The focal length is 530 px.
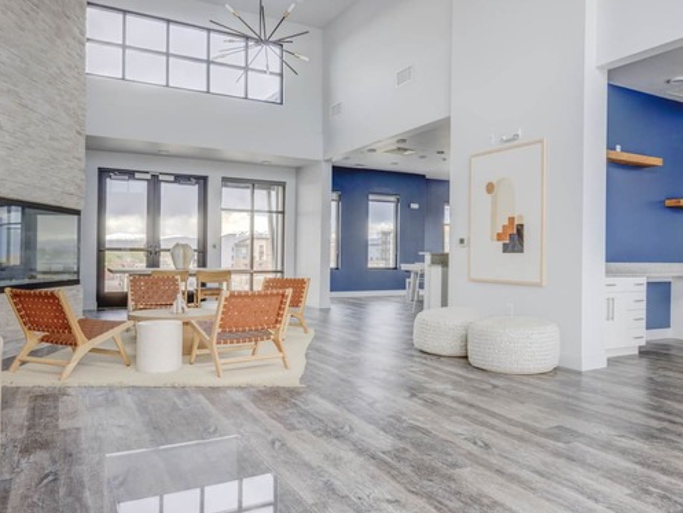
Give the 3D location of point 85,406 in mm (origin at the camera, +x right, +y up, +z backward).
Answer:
(-1773, -1041, -3750)

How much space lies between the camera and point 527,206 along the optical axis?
5456mm

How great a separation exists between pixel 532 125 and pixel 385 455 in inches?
157

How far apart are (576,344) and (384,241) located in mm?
8653

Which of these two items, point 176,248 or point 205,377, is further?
point 176,248

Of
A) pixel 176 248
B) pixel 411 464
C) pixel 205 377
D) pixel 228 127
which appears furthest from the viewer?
pixel 228 127

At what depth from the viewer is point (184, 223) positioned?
10.5 meters

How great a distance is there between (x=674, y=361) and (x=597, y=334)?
1.13 m

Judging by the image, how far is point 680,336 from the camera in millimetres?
6763

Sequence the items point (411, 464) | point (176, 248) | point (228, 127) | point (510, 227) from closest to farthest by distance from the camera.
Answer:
point (411, 464), point (510, 227), point (176, 248), point (228, 127)

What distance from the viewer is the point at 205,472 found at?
2581 millimetres

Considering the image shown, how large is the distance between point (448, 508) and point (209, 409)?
1983mm

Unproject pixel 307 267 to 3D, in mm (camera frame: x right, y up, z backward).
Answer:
(-701, -227, -10918)

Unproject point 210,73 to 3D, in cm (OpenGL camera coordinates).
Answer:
(-238, 334, -972)

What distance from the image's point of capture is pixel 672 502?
7.33 feet

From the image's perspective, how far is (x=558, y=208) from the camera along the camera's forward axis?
5.12m

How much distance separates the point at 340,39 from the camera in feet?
32.8

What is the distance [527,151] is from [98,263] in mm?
7780

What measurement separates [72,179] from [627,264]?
6960 mm

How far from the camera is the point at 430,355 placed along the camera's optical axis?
18.3 feet

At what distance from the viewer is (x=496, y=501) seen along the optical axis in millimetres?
2257

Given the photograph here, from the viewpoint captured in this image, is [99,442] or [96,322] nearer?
[99,442]

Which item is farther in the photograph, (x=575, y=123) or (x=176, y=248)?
(x=176, y=248)
